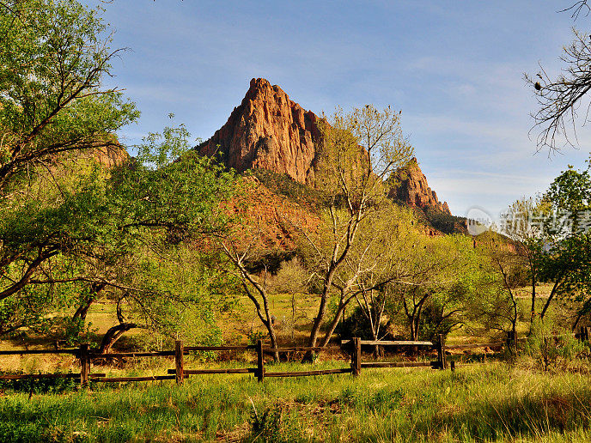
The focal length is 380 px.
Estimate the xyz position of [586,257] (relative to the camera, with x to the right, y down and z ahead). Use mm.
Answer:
(13142, 1612, 16343)

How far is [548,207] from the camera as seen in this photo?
73.0 feet

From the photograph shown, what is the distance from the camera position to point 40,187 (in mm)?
10506

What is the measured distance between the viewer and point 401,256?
18.9m

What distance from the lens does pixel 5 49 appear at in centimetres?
792

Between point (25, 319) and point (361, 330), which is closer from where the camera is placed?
point (25, 319)

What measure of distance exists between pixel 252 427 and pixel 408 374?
653 centimetres

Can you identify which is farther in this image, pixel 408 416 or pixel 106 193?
pixel 106 193

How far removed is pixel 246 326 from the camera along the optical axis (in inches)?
1066

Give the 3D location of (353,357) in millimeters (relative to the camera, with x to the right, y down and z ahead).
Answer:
(1766, 4122, 11294)

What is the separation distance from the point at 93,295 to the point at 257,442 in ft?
36.0

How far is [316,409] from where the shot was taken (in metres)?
7.50

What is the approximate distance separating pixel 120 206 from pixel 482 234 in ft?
89.4

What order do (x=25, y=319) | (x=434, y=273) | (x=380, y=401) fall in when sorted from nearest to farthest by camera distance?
(x=380, y=401) → (x=25, y=319) → (x=434, y=273)

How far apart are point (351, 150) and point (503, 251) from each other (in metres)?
16.0

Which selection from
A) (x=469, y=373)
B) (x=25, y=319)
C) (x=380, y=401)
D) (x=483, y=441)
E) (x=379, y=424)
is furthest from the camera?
(x=25, y=319)

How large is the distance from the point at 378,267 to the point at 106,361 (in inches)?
560

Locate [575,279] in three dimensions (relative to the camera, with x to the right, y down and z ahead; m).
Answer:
(12.88, 2.67, 16.68)

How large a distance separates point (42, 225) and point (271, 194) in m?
10.8

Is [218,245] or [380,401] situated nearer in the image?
[380,401]

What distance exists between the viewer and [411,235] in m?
24.7

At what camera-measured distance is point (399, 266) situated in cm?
1796

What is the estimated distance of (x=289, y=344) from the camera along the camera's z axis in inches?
1004
